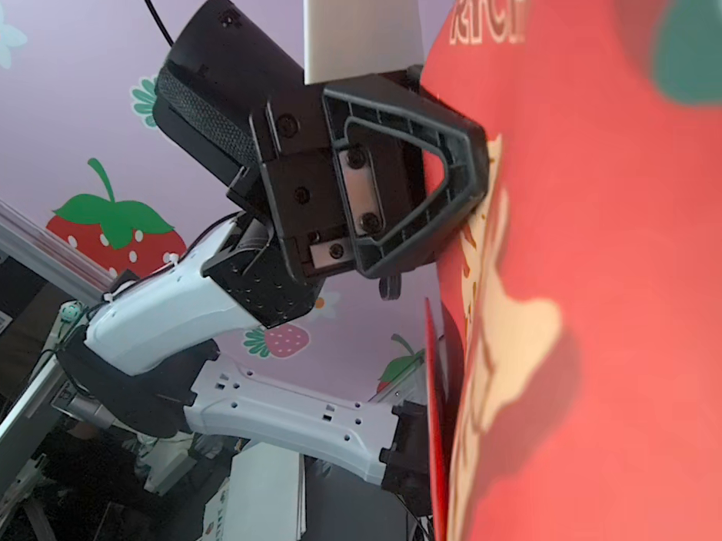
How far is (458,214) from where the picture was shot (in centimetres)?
15.1

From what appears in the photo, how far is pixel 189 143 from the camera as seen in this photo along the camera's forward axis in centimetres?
30.7

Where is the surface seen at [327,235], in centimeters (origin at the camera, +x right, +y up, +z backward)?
(-1.1, 1.1, -20.5)

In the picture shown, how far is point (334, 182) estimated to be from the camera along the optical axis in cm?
20.1

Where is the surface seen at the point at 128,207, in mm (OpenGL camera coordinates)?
(-289, 68, -734)

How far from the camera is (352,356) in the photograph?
0.838 metres

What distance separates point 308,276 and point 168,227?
1.919 ft

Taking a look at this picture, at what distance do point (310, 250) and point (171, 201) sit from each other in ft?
1.880

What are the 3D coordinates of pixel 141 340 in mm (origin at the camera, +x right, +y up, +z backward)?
(-166, -55, -433)

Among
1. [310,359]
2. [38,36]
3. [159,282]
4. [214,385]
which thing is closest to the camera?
[159,282]

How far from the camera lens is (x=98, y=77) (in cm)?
67.2

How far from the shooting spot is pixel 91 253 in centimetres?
75.8

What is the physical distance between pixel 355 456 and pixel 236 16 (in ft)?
1.130

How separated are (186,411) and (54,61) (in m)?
0.423

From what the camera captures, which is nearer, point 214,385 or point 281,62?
point 281,62

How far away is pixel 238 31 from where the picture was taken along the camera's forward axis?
0.933ft

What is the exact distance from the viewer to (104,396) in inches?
17.65

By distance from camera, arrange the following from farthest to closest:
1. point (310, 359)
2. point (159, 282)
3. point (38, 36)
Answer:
point (310, 359) → point (38, 36) → point (159, 282)

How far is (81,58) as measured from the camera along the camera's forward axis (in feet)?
2.179

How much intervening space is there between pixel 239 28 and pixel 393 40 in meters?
0.112

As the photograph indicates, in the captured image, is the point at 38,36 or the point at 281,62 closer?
the point at 281,62

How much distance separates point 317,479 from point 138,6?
0.639m

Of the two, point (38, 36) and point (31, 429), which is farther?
point (31, 429)
